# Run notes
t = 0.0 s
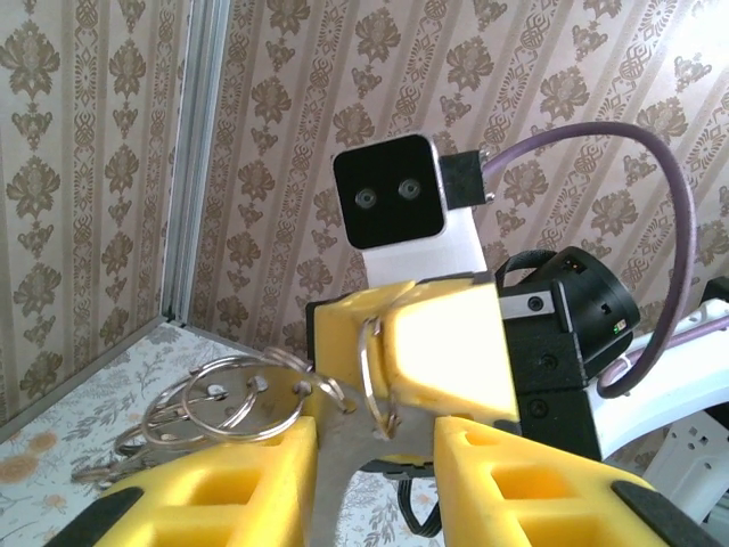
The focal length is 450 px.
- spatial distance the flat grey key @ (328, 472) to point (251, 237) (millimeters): 747
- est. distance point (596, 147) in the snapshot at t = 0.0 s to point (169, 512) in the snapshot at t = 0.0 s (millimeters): 721
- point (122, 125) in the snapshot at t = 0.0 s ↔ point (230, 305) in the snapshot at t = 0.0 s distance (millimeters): 387
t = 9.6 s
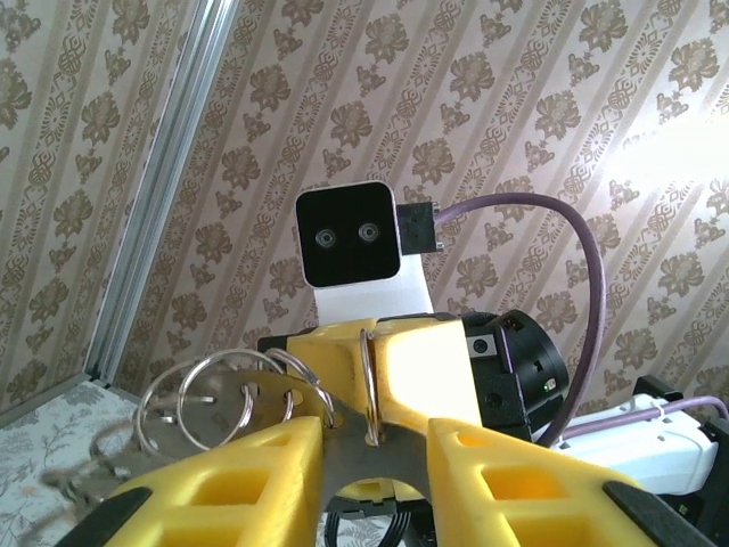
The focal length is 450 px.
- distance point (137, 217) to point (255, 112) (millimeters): 264
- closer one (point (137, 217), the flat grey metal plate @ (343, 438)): flat grey metal plate @ (343, 438)
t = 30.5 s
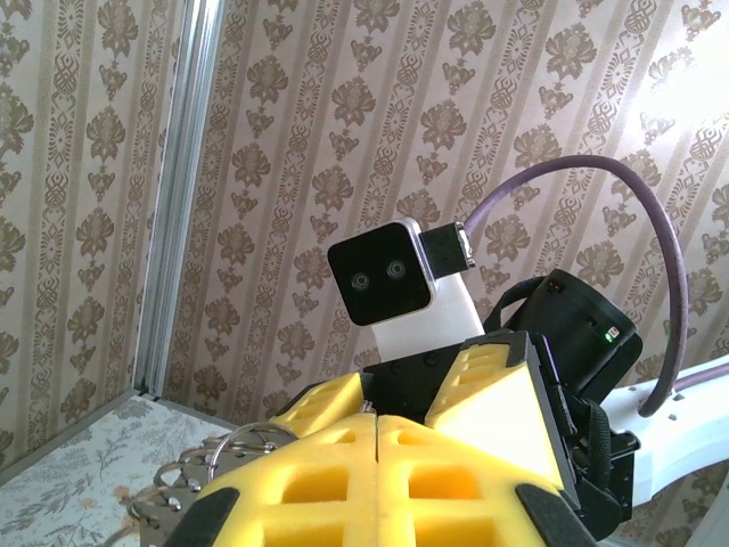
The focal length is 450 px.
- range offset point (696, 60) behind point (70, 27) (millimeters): 95
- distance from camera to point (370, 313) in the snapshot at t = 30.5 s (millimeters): 204
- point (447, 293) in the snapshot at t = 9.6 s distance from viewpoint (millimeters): 728
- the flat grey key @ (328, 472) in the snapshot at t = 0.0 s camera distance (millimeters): 100
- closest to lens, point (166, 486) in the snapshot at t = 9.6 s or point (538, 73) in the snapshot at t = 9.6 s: point (166, 486) in the snapshot at t = 9.6 s
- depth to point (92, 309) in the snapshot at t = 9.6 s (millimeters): 743
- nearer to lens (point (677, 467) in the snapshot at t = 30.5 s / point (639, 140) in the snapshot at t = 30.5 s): point (677, 467) in the snapshot at t = 30.5 s
